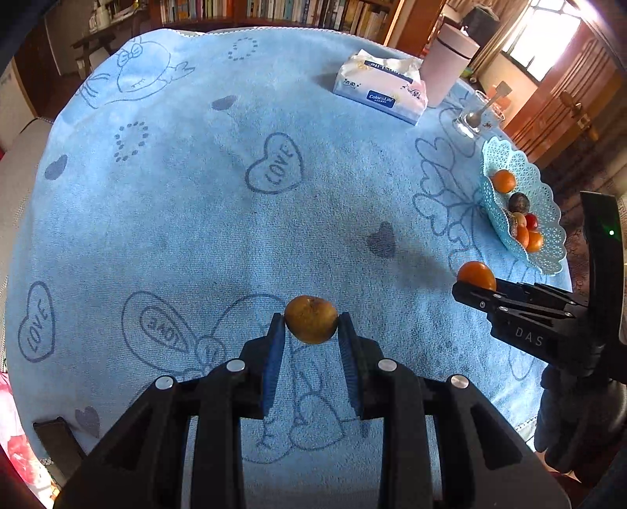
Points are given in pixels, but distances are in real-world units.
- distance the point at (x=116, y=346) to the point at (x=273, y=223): 18 cm.
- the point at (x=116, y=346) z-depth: 15 cm.
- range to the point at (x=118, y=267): 17 cm.
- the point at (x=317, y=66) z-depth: 30 cm.
